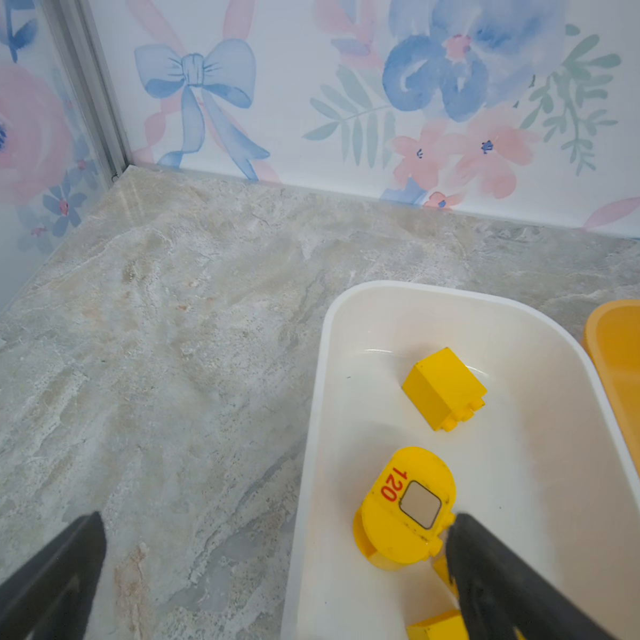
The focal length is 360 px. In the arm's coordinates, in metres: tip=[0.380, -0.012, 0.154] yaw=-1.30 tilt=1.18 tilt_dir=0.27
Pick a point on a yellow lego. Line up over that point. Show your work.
Yellow lego: pixel (444, 390)
Going straight down, the gripper lands at: (271, 602)
Gap right in the picture ≈ 0.117 m
Gap up in the picture ≈ 0.104 m
Picture right, in the arm's axes = (cos(yaw), sin(yaw)) = (cos(-1.30), sin(-1.30)) = (0.267, -0.964)
Picture up, in the arm's axes = (-sin(yaw), cos(yaw)) = (0.964, 0.267)
Move = gap right × picture right + gap up × picture up = 0.117 × (0.267, -0.964) + 0.104 × (0.964, 0.267) = (0.131, -0.085) m
Goal = tip + move = (0.380, -0.012) + (0.131, -0.085) = (0.511, -0.097) m
Length of the move = √(0.131² + (-0.085)²) = 0.156 m
Lined up already (within 0.02 m)? 0.156 ≥ 0.02, so no
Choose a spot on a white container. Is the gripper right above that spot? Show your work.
White container: pixel (536, 458)
Going straight down, the gripper lands at: (271, 602)
Gap right in the picture ≈ 0.176 m
Gap up in the picture ≈ 0.068 m
Picture right, in the arm's axes = (cos(yaw), sin(yaw)) = (cos(-1.30), sin(-1.30)) = (0.267, -0.964)
Picture up, in the arm's axes = (-sin(yaw), cos(yaw)) = (0.964, 0.267)
Move = gap right × picture right + gap up × picture up = 0.176 × (0.267, -0.964) + 0.068 × (0.964, 0.267) = (0.113, -0.152) m
Goal = tip + move = (0.380, -0.012) + (0.113, -0.152) = (0.493, -0.164) m
Length of the move = √(0.113² + (-0.152)²) = 0.189 m
Lined up (within 0.02 m)? 0.189 ≥ 0.02, so no
